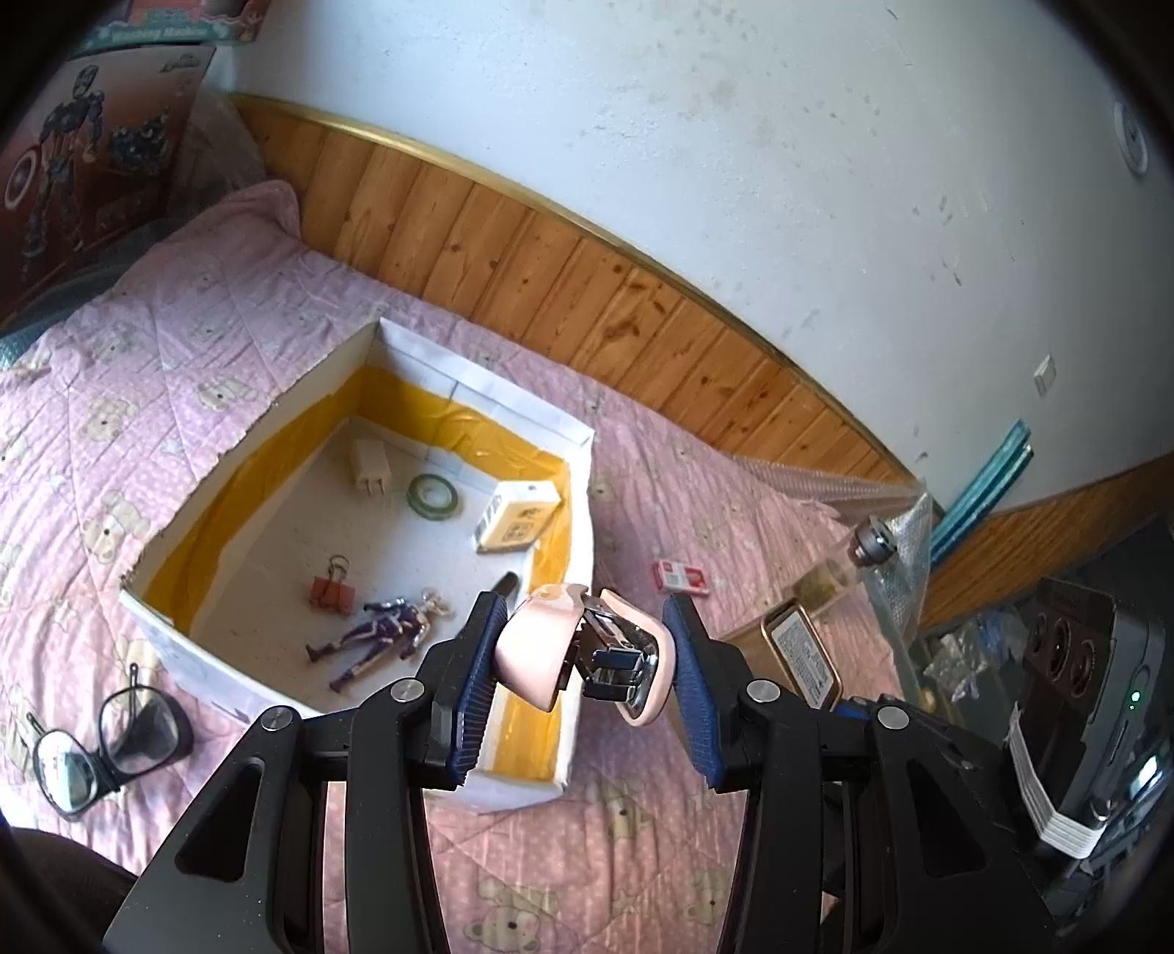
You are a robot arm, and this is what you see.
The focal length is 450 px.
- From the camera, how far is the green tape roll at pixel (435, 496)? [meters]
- Roughly 0.402 meters.
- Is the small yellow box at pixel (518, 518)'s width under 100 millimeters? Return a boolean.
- True
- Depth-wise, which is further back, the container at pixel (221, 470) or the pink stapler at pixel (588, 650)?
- The container.
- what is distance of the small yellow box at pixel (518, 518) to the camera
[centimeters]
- Roughly 37.4 centimeters.
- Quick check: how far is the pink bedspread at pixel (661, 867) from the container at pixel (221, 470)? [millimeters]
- Roughly 409 millimeters.
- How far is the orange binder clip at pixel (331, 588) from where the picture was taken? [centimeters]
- Roughly 28.1 centimeters.
